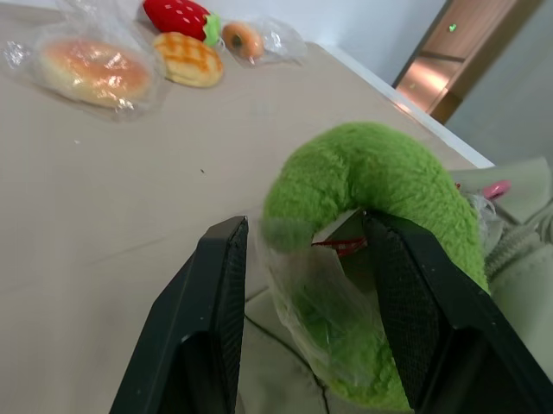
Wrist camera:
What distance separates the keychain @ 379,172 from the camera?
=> Estimated at 9.6 cm.
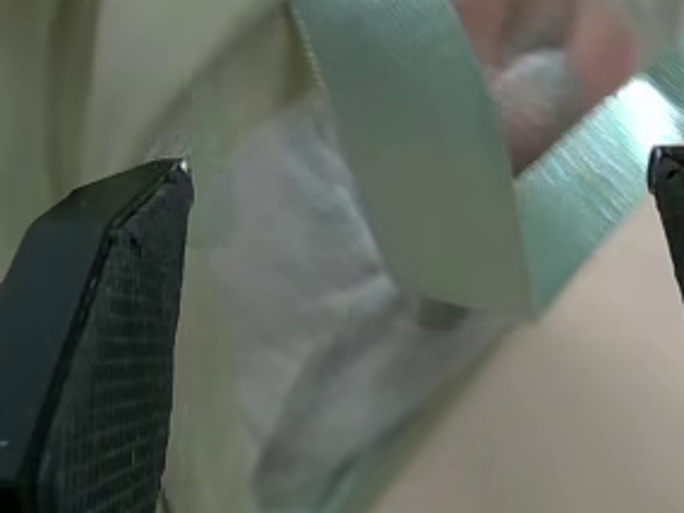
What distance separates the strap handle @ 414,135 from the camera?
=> Estimated at 14.2 cm.
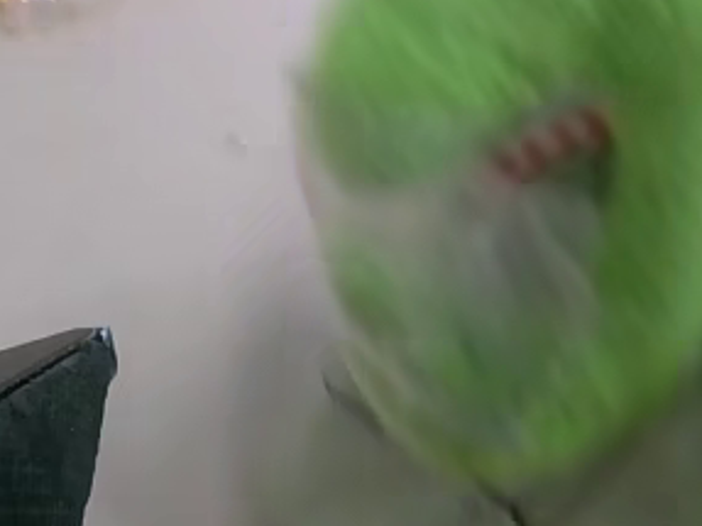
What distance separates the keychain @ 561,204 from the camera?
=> Estimated at 12.4 cm.
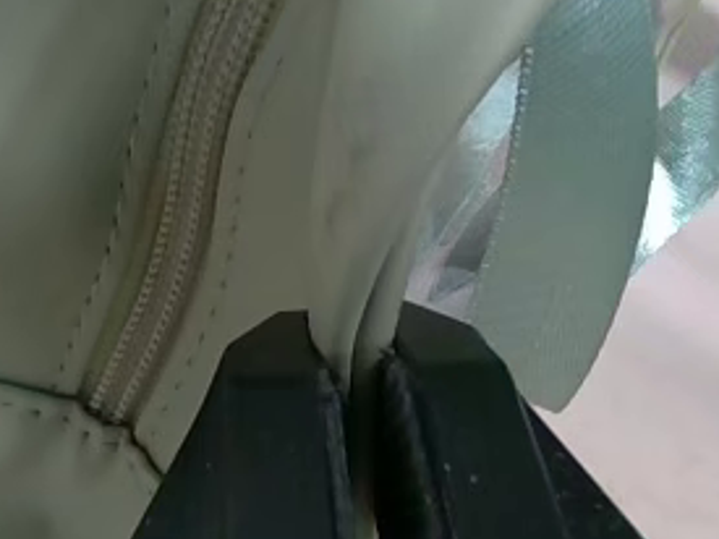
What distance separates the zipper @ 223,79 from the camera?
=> Estimated at 10.8 cm.
